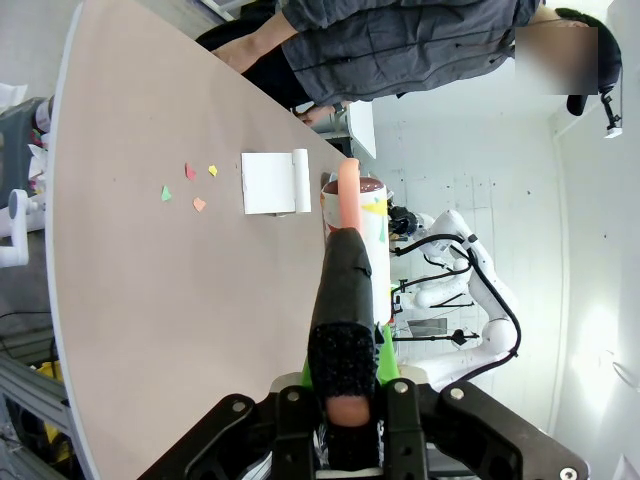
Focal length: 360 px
Out of the surface at (x=522, y=426) and the surface at (x=134, y=269), the one further from the camera is the surface at (x=134, y=269).
Between the surface at (x=229, y=339) and the surface at (x=249, y=70), the one lying at greater depth is the surface at (x=249, y=70).
The range from the camera to the surface at (x=599, y=312) is 2564 mm.
